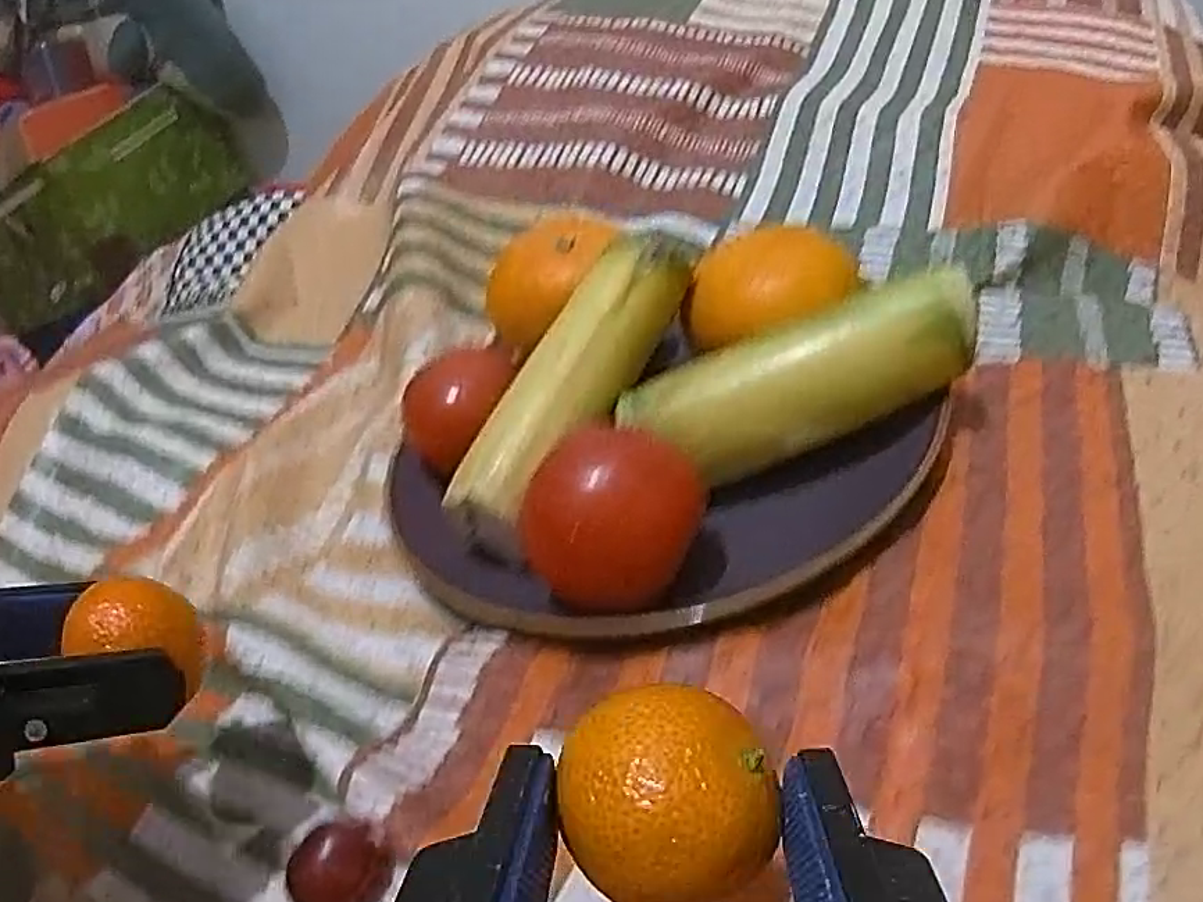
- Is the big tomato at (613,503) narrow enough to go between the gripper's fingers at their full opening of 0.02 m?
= No.
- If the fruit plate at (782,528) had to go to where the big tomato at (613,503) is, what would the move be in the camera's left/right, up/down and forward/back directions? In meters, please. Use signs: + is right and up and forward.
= [-0.046, 0.005, -0.027]
